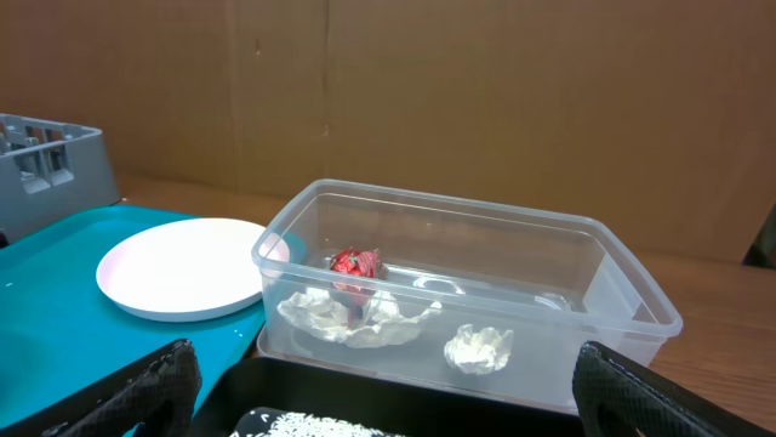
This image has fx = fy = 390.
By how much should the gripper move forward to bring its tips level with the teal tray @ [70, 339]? 18.3 centimeters
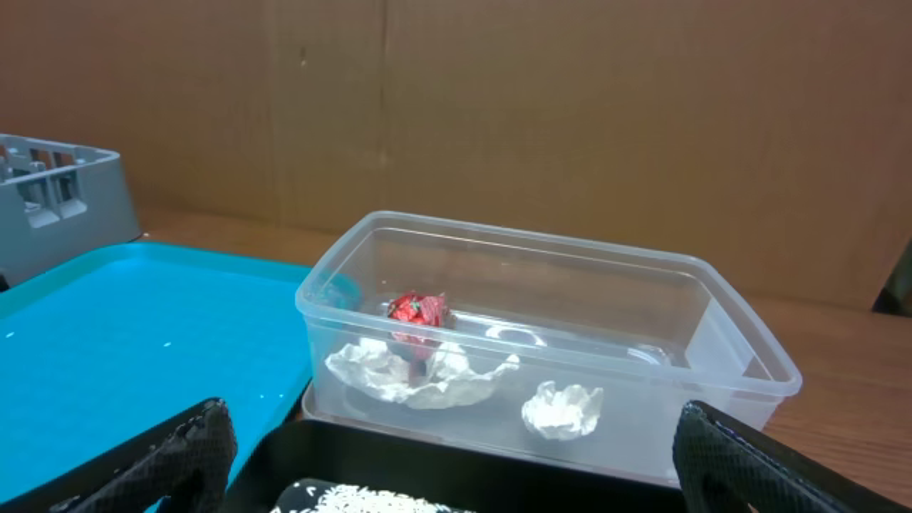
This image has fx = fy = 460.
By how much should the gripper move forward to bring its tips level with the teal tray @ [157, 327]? 27.3 centimeters
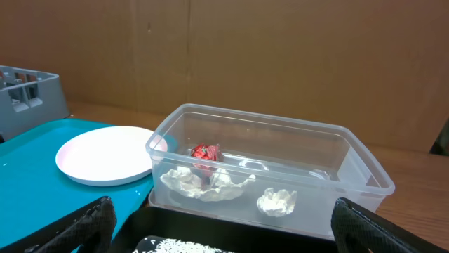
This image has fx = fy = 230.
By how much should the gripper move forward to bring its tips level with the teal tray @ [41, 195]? 18.3 centimeters
